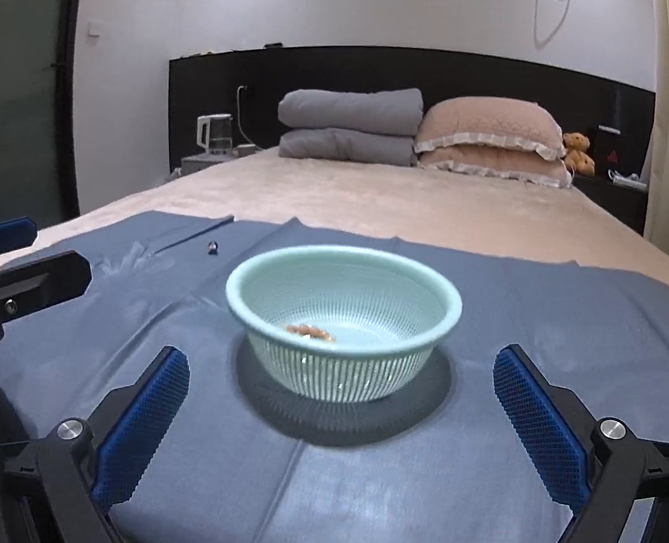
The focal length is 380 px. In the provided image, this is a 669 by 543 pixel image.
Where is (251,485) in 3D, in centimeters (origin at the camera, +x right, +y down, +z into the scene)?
(-5.8, 15.2, 23.3)

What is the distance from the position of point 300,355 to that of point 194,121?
230.9cm

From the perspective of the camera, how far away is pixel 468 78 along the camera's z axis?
1.662m

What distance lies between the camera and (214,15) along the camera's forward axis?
1.910 meters

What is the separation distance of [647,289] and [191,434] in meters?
0.667

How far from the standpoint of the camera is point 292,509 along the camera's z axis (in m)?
0.218

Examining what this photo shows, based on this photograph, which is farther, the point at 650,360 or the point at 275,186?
the point at 275,186

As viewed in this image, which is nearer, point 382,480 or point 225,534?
point 225,534

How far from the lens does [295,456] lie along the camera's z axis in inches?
10.04

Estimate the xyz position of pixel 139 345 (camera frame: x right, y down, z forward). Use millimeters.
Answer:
(-198, 79, 347)

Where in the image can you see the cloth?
[523,449]

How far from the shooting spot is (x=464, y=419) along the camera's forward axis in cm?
28.4

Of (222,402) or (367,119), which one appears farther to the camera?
(367,119)

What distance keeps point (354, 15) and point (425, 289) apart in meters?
1.944

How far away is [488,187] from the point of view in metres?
1.196

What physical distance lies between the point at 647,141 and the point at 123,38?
3.030 metres

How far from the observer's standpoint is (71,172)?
61.99 inches

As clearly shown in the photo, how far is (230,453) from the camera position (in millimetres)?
254
